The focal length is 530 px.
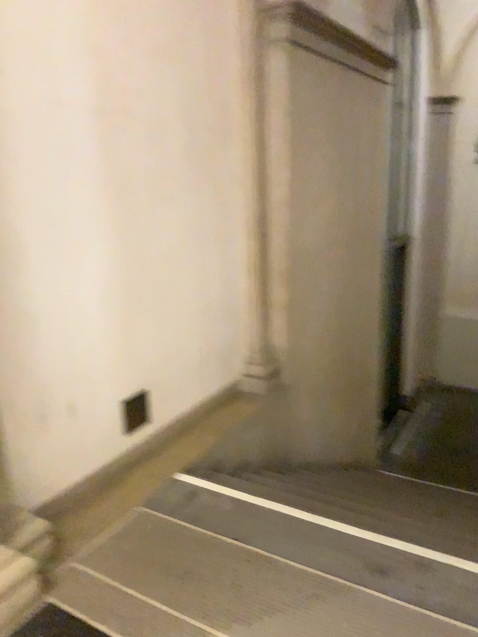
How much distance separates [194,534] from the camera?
2.34 meters

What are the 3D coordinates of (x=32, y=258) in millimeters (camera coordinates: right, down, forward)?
(-876, -244, 2248)

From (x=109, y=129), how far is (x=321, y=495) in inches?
95.1

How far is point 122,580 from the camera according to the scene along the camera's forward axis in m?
2.09

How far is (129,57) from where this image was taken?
2629 millimetres

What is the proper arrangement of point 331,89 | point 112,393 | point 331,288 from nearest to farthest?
point 112,393
point 331,89
point 331,288

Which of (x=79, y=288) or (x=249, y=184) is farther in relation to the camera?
(x=249, y=184)

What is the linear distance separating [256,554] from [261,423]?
1510mm

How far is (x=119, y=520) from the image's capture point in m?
2.47

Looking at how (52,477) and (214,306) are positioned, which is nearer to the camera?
(52,477)

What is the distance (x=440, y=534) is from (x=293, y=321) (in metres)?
1.80

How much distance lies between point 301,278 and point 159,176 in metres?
1.42

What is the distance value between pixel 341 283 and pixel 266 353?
3.44ft

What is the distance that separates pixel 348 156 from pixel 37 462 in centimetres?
332

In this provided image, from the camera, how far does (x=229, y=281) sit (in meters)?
3.63

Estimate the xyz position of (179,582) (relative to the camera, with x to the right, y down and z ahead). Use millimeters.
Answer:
(-236, 1031, 2068)

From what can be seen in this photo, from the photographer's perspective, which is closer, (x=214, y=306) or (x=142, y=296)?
(x=142, y=296)

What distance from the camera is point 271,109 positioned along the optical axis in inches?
140

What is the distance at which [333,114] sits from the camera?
13.5ft

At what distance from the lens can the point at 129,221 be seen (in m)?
2.75

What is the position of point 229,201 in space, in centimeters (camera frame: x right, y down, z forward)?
(-7, -76, 353)

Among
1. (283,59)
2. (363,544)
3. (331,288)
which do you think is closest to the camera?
(363,544)

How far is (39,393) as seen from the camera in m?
2.35
